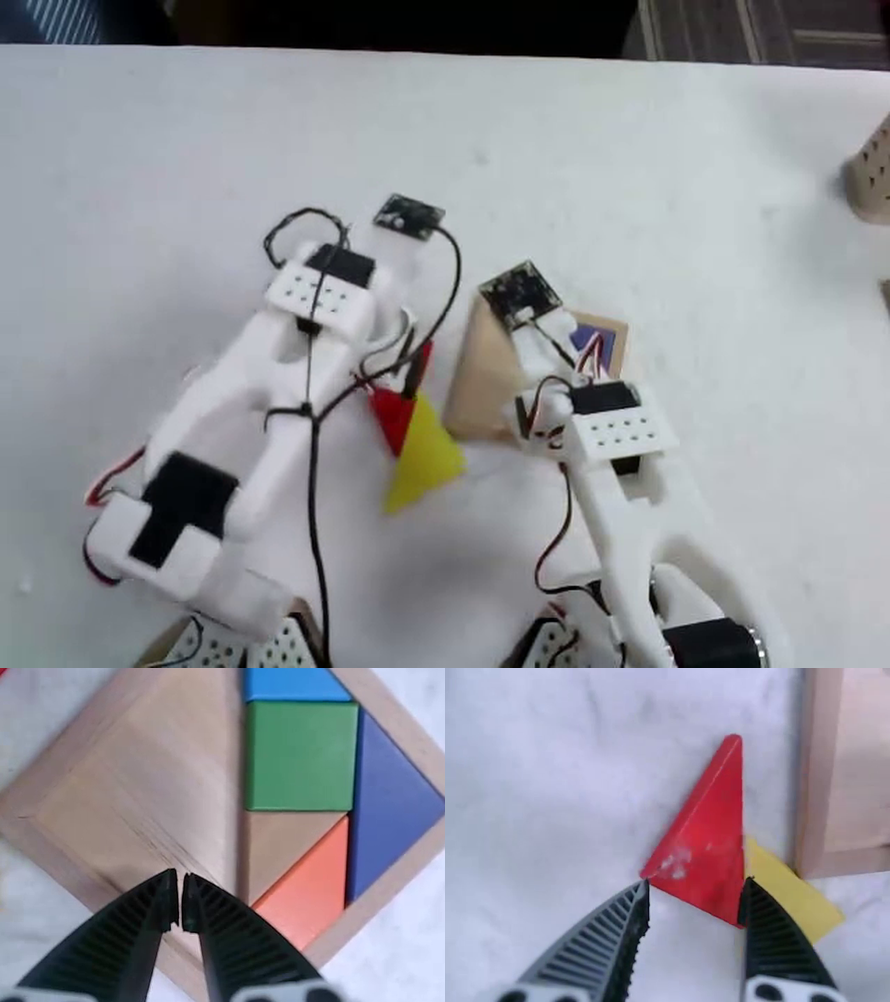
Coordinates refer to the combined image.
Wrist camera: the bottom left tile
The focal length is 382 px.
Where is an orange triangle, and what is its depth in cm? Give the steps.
Position in the image: (305, 895)
Opposite edges: (298, 861), (343, 909)
Apparent size = √((343 - 298)² + (909 - 861)²) = 66 px
Actual size ≈ 2.4 cm
Distance from the camera = focal length · actual size / apparent size = 382 · 2.4 / 66 = 13.9 cm
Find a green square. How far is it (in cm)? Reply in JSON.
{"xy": [301, 754], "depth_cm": 12.5}
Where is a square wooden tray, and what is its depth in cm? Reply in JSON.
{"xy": [42, 840], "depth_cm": 12.9}
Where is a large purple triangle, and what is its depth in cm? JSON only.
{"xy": [395, 810], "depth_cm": 13.0}
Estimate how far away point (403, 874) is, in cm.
13.4
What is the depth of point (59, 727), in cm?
12.8
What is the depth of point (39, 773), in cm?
12.6
